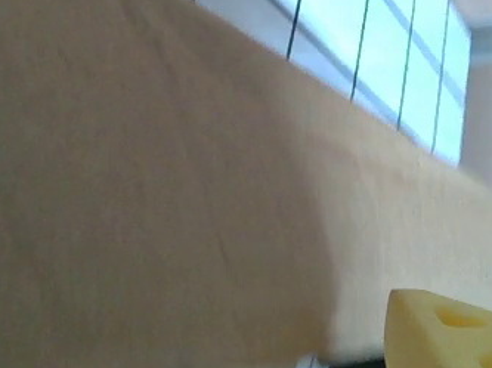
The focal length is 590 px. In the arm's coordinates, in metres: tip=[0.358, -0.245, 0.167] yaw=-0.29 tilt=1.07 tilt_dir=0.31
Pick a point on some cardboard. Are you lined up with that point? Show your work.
Cardboard: pixel (55, 188)
Where the gripper would land, going straight down: (252, 316)
Error right in the image ≈ -0.036 m
Error up in the image ≈ 0.023 m
Image right, in the arm's axes = (cos(yaw), sin(yaw)) = (cos(-0.29), sin(-0.29)) = (0.958, -0.286)
Image up, in the arm's axes = (-sin(yaw), cos(yaw)) = (0.286, 0.958)
Move = error right * image right + error up * image up = -0.036 * (0.958, -0.286) + 0.023 * (0.286, 0.958) = (-0.028, 0.032) m
New position = tip + move = (0.358, -0.245) + (-0.028, 0.032) = (0.330, -0.213) m
Length of the move = sqrt((-0.028)^2 + 0.032^2) = 0.043 m
Lined up (within 0.02 m)? 0.043 >= 0.02, so no
